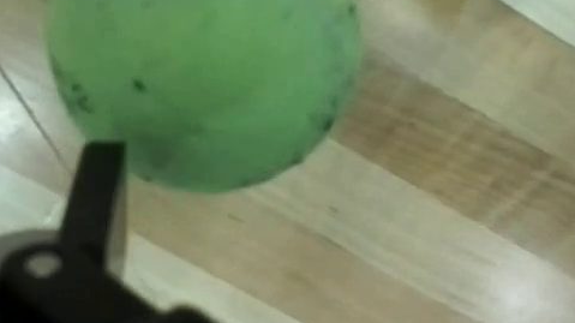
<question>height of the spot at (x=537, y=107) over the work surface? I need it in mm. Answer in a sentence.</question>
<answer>Its height is 0 mm.</answer>
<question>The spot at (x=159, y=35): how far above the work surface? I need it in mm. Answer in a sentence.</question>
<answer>It's 56 mm up.</answer>
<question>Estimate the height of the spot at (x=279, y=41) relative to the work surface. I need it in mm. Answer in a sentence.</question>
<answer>Its height is 54 mm.</answer>
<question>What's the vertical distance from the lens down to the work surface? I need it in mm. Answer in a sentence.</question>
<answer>It's 209 mm up.</answer>
